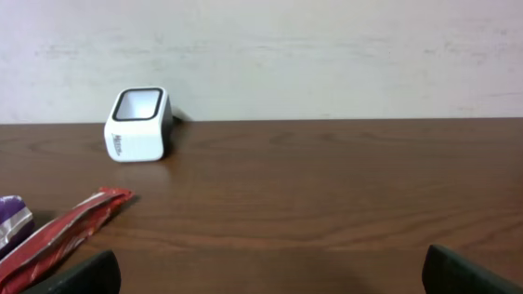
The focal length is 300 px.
Within the frame, could more equal-width items be lined up side by side to the right of the red packet @ column 53, row 241 than to its left?
yes
Sweeping sideways from the photo's centre, which direction gets you to the purple packet @ column 2, row 214 before you hit the edge, right or left?
left
If you stood beside the camera facing the same way as the lens, which side is the purple packet @ column 2, row 214 on, left or right?
left
Is there more horizontal room between the red packet @ column 53, row 241 and the right edge of the photo than between it and the left edge?
yes
